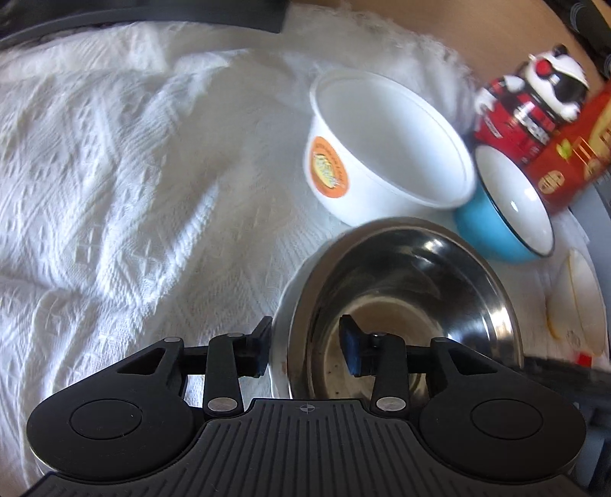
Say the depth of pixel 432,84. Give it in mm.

308 millimetres.

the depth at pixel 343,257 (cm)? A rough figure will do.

14 centimetres.

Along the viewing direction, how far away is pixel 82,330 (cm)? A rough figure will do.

12 centimetres.

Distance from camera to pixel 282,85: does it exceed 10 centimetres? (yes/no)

Yes.

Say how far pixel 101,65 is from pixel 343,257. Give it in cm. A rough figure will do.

26 centimetres.

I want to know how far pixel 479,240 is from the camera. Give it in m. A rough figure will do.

0.24 metres.

